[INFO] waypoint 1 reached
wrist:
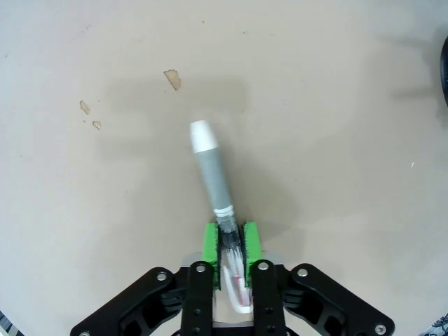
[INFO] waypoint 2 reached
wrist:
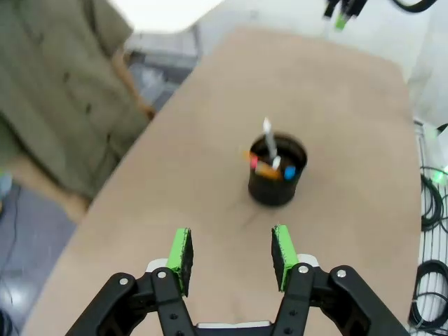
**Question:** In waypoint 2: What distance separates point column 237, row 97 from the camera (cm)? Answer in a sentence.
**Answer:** Point column 237, row 97 sits 56.1 centimetres from the camera.

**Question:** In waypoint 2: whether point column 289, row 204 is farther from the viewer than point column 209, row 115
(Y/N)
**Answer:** N

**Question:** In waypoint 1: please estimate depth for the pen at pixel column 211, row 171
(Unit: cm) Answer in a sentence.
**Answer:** The pen at pixel column 211, row 171 is at a depth of 13.6 centimetres.

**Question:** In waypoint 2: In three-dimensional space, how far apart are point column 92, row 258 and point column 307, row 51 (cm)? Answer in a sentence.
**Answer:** Point column 307, row 51 lies at a distance from point column 92, row 258 of about 74.9 centimetres.

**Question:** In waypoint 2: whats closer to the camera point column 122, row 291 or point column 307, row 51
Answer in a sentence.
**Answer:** Checking point column 122, row 291 against point column 307, row 51, the one with less depth is point column 122, row 291.

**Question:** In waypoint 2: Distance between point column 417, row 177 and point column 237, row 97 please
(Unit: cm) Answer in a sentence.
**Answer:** The vector from point column 417, row 177 to point column 237, row 97 has a length of 43.5 centimetres.

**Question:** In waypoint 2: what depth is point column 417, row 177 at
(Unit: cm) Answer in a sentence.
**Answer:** The z-distance from the camera to point column 417, row 177 is 41.5 centimetres.

